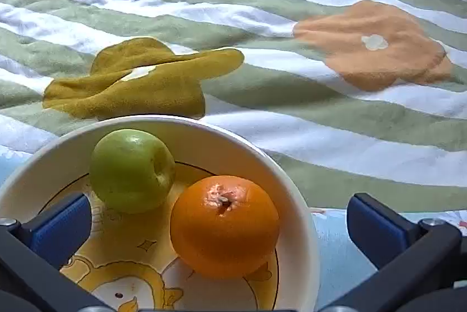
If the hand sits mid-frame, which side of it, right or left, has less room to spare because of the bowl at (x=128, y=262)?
left

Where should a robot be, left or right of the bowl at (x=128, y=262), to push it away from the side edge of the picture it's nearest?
left

